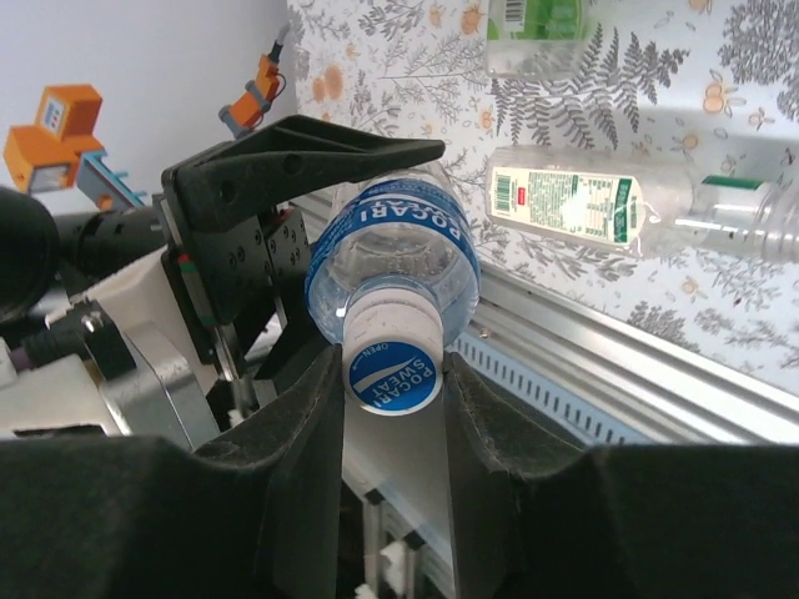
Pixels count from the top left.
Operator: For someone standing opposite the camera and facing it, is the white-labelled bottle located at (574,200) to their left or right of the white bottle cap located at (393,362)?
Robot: left
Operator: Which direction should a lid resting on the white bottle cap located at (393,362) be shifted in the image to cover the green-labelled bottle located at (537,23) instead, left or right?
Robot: right
